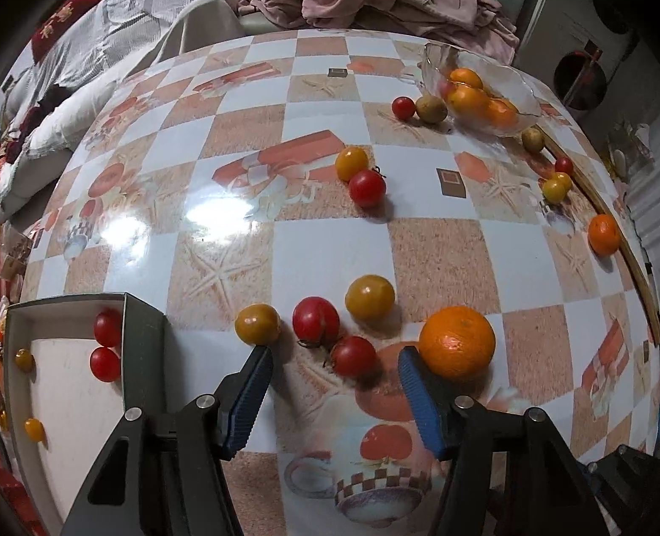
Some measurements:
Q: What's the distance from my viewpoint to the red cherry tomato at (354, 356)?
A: approx. 10.7 centimeters
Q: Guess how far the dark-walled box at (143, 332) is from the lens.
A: approx. 10.5 centimeters
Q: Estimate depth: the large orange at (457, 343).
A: approx. 9.5 centimeters
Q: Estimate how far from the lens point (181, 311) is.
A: approx. 13.0 centimeters
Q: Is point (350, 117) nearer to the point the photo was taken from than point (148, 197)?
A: no
